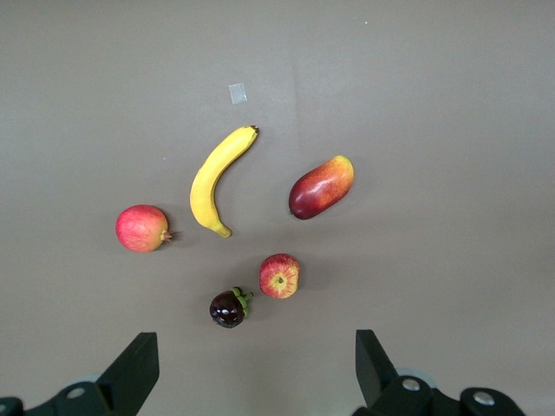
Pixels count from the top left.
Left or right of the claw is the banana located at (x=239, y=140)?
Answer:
Left, as far as I can tell.
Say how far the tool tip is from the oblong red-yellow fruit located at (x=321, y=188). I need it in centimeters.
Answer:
I estimate 37 cm.
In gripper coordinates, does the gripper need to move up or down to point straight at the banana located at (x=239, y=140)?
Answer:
You'd move up.
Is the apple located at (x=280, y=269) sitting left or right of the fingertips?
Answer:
right
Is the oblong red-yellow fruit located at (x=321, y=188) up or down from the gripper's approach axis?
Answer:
The gripper should go up.
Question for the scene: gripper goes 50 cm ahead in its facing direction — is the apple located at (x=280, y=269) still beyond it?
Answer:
no
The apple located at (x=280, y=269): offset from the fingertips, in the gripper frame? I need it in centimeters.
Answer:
The gripper should go 1 cm right, 6 cm down and 36 cm forward.
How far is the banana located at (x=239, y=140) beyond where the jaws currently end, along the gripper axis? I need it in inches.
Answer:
It's 15 in.
